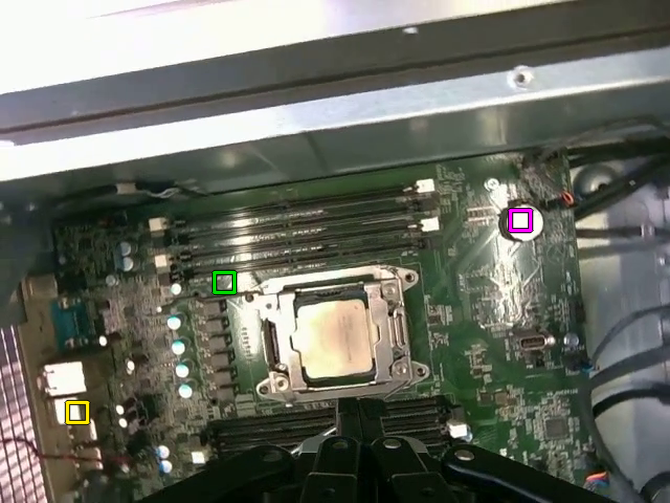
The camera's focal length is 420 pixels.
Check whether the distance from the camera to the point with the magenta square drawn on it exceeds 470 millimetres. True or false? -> false
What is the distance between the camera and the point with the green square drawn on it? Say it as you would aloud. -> two hundred forty-eight millimetres
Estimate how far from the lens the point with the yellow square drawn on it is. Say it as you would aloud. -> two hundred twenty-nine millimetres
